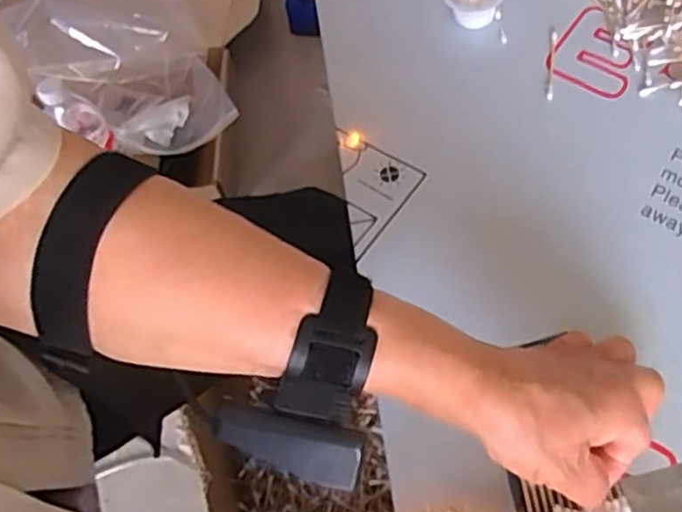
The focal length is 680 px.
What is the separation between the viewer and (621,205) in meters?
0.45

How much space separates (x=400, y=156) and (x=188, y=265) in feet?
0.80

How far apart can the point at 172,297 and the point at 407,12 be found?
0.37m

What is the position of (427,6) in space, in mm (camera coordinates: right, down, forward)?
(76, -218, 571)

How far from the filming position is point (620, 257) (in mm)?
433

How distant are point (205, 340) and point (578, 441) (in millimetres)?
177

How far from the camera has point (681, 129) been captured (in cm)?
46.8

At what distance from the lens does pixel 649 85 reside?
48.6 centimetres

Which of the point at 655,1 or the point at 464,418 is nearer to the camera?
the point at 464,418

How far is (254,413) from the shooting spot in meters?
0.34

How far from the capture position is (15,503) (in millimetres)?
330

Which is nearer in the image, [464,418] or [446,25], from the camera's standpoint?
[464,418]

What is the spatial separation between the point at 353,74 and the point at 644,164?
244 mm

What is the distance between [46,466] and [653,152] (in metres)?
0.41

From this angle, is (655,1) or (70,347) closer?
(70,347)

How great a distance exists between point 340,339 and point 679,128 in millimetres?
326

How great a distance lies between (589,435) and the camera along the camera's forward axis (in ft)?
1.05

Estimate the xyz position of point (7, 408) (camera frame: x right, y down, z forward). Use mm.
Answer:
(-141, 65, 352)

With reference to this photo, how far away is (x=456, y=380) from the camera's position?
31.9 cm

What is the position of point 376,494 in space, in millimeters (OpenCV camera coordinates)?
(47, 257, 782)

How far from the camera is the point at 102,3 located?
3.688 ft
